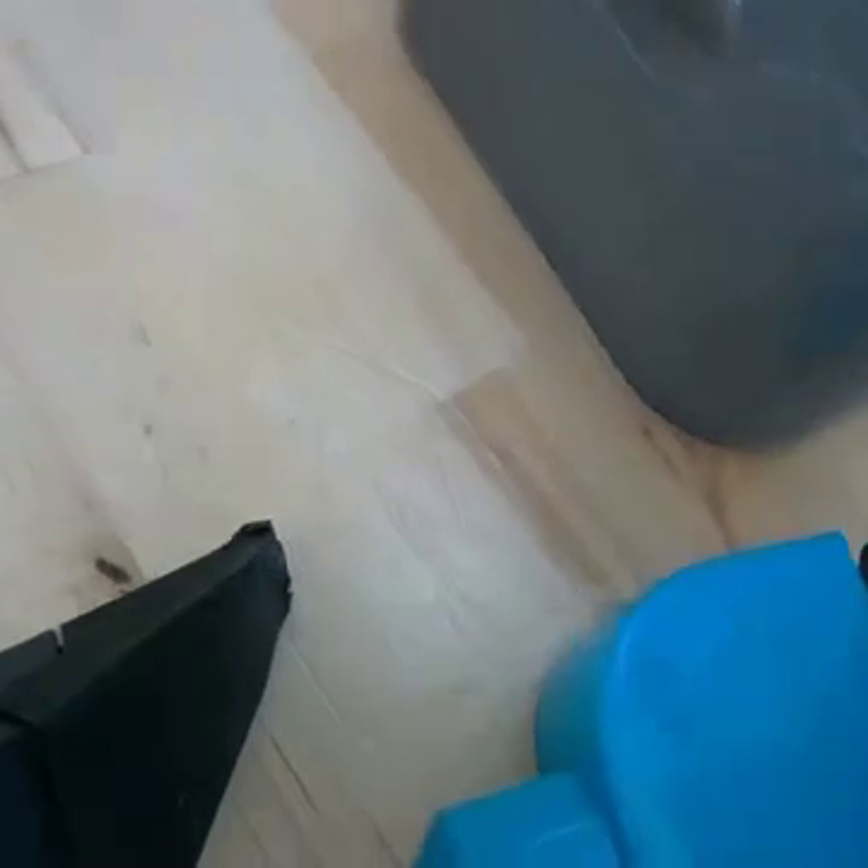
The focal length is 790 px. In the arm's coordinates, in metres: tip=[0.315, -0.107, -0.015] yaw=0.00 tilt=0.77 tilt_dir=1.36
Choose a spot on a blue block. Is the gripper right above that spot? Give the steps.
Blue block: pixel (755, 702)
Spot straight below the gripper: (572, 574)
Error right in the image ≈ 0.009 m
Error up in the image ≈ -0.020 m
Image right, in the arm's axes = (cos(yaw), sin(yaw)) = (cos(0.00), sin(0.00)) = (1.000, 0.000)
Image up, in the arm's axes = (-sin(yaw), cos(yaw)) = (0.000, 1.000)
Move = error right * image right + error up * image up = 0.009 * (1.000, 0.000) + (-0.020) * (0.000, 1.000) = (0.009, -0.020) m
New position = tip + move = (0.315, -0.107) + (0.009, -0.020) = (0.324, -0.127) m
Length of the move = sqrt(0.009^2 + (-0.020)^2) = 0.022 m
Lined up (within 0.02 m)? 0.022 >= 0.02, so no
